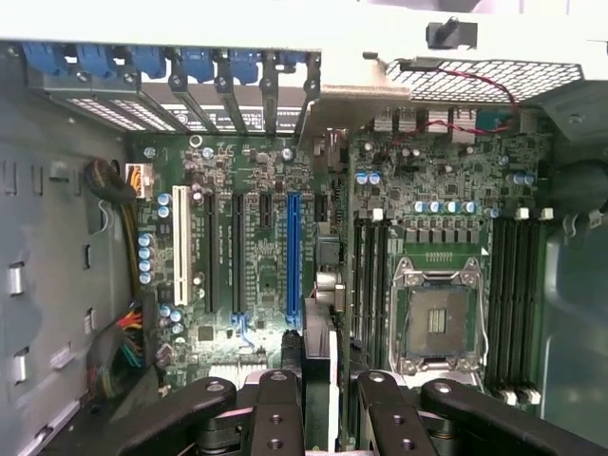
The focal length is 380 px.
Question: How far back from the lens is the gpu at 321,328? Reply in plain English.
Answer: About 136mm from the camera.

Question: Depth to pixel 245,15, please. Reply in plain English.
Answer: Estimated at 127mm.

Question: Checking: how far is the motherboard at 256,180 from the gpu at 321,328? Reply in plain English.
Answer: approx 167mm

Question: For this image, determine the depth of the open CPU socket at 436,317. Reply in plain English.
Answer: It's roughly 299mm from the lens.

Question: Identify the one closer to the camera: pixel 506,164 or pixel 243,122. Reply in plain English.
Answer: Pixel 243,122 is closer to the camera.

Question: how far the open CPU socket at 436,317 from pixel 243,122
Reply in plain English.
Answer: Looks like 209mm.

